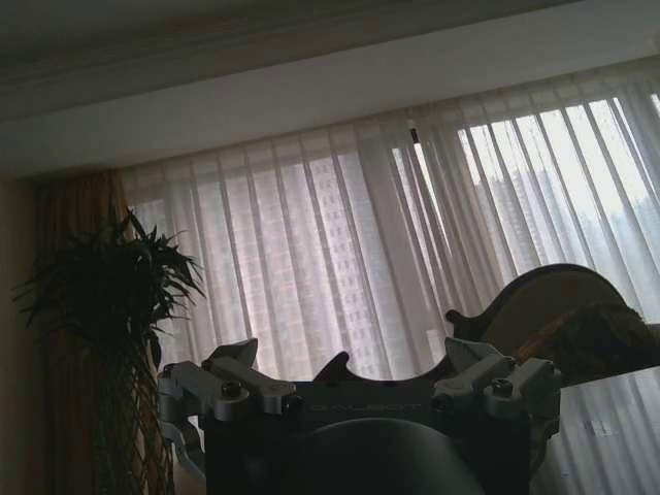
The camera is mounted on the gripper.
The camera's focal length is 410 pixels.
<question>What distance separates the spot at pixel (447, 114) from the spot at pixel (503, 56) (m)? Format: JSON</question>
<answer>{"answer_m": 0.58}</answer>
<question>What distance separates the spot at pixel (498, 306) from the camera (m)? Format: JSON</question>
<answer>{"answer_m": 1.89}</answer>
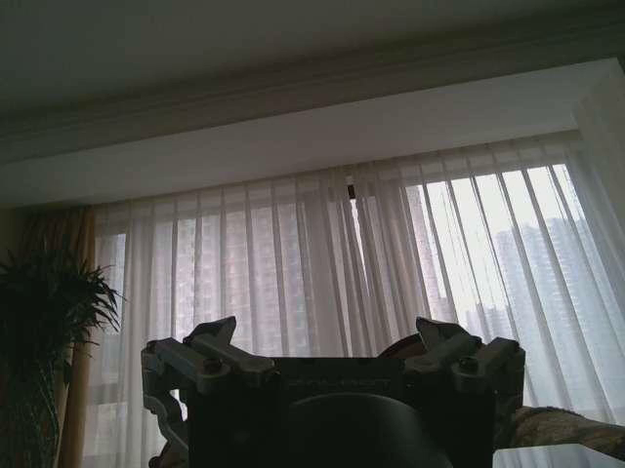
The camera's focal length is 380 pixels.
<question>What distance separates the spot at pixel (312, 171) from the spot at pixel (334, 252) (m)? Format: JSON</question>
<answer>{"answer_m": 0.65}</answer>
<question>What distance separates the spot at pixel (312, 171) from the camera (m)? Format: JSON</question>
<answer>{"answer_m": 2.83}</answer>
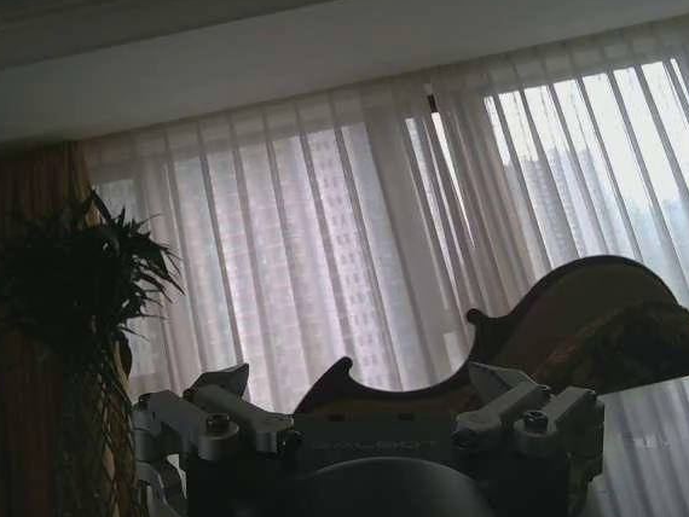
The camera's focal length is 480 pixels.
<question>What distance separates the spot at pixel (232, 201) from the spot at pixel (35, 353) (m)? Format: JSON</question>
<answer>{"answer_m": 1.23}</answer>
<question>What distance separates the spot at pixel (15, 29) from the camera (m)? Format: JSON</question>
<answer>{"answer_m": 1.80}</answer>
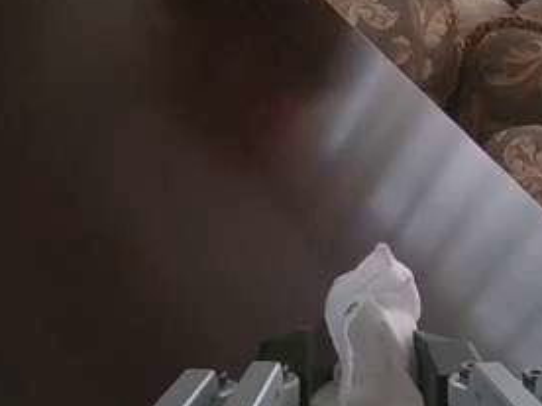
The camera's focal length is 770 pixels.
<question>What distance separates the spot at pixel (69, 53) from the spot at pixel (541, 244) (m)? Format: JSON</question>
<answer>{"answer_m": 0.22}</answer>
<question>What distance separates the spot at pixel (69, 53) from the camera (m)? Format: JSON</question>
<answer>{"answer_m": 0.31}</answer>
